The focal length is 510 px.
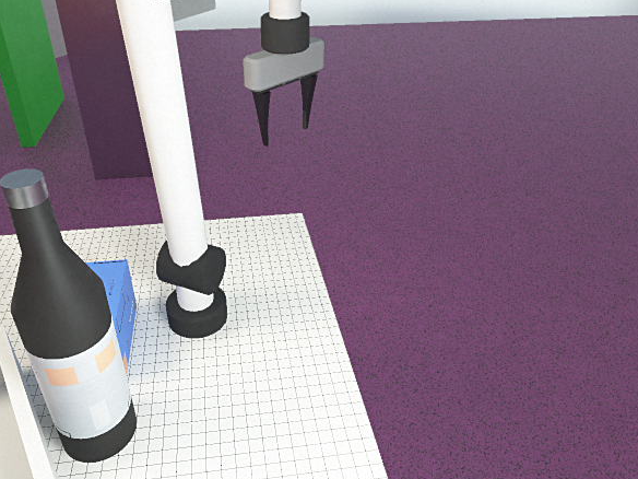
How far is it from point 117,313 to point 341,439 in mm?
278

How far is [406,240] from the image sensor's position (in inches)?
75.65

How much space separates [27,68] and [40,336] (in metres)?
2.494

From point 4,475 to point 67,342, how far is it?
18.8 centimetres

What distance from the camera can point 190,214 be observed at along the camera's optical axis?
55.1 centimetres

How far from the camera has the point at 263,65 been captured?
70.7 centimetres

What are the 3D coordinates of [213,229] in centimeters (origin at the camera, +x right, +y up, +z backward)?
(-17.6, 1.7, -84.4)

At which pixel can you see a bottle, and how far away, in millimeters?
(67, 329), 405 millimeters

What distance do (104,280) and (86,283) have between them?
202mm

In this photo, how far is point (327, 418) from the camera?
565 millimetres

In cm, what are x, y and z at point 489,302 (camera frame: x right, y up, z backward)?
(53.1, -19.5, -166.6)

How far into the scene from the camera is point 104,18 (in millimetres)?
1826

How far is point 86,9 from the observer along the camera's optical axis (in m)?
1.796

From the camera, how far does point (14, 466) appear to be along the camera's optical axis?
493mm

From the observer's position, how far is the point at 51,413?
0.471 meters

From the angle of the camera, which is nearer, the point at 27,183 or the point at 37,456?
the point at 27,183
